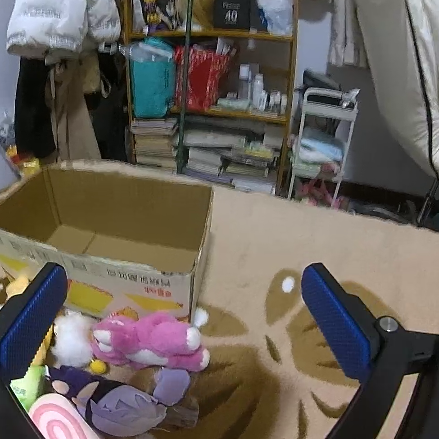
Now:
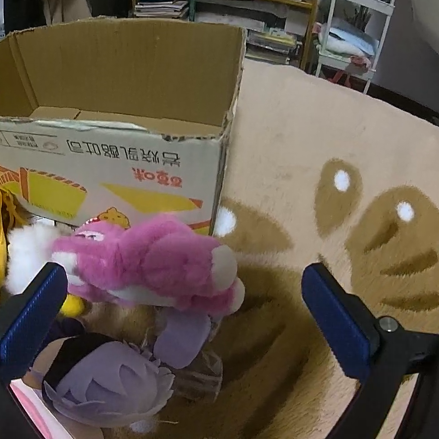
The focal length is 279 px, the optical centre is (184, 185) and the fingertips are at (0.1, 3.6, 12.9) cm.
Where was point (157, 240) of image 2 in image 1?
[157, 325]
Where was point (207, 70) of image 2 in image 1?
[189, 214]
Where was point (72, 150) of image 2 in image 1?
[110, 275]
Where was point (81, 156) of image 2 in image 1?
[114, 278]
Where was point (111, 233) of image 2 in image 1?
[128, 322]
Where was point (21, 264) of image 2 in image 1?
[66, 338]
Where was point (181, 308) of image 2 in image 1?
[171, 365]
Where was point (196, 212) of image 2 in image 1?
[180, 310]
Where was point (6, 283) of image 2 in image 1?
[54, 349]
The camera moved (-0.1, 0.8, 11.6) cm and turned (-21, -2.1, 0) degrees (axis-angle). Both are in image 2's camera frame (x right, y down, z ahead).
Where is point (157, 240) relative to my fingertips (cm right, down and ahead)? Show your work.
Match in image 1: (157, 325)
Lens distortion: too large to triangulate
Depth ≈ 12.8 cm
Right of the camera = (x - centre x) * depth / focal length = (157 - 184) * 12.8 / 279 = -1.2 cm
Down from the camera = (y - centre y) * depth / focal length = (240 - 185) * 12.8 / 279 = 2.5 cm
Offset = (right, down, depth) - fingertips = (-1.2, 2.5, 12.8) - (0.1, 3.6, 12.9) = (-1.3, -1.1, -0.1) cm
Between the fingers? maybe
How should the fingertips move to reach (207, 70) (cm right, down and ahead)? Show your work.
Match in image 1: (189, 214)
Lens distortion: too large to triangulate
Depth ≈ 23.1 cm
Right of the camera ≈ 2.0 cm
Down from the camera ≈ -10.1 cm
Offset = (right, down, depth) - fingertips = (2.0, -10.1, 23.1) - (0.1, 3.6, 12.9) = (1.9, -13.7, 10.2) cm
Between the fingers? no
